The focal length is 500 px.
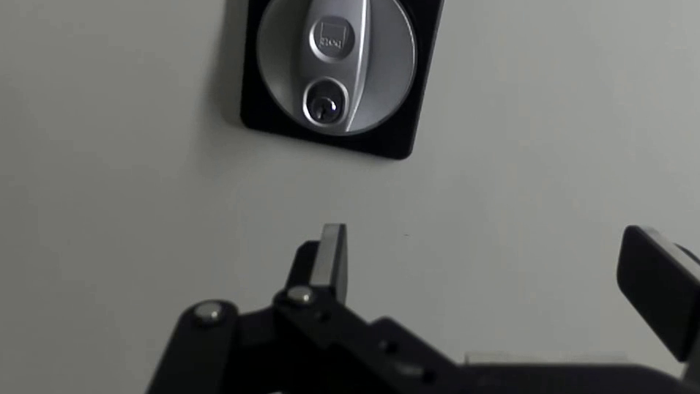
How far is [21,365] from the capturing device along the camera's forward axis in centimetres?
34.0

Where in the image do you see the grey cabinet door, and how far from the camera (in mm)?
[543,101], 236 mm

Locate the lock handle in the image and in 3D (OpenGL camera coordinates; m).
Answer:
(333, 37), at (-0.007, 0.073, -0.227)

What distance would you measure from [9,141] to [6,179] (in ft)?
0.075

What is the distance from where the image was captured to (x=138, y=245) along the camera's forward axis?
299 mm

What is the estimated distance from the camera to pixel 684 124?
23.0 cm

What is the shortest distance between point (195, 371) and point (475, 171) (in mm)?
188

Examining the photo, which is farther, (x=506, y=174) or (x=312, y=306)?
(x=506, y=174)

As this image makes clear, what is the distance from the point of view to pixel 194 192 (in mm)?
282

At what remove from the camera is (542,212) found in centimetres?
25.4

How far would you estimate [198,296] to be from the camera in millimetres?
303

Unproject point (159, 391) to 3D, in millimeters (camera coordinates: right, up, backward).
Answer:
(-32, -33, -89)

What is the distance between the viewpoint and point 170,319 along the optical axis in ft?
1.022

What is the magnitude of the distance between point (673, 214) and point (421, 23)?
0.522 ft

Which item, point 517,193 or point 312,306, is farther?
point 517,193

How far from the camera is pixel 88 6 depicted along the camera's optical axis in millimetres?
260

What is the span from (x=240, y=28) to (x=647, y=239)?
20.1cm

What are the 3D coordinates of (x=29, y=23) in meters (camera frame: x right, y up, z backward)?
(-0.165, 0.090, -0.268)

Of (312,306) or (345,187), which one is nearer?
(312,306)
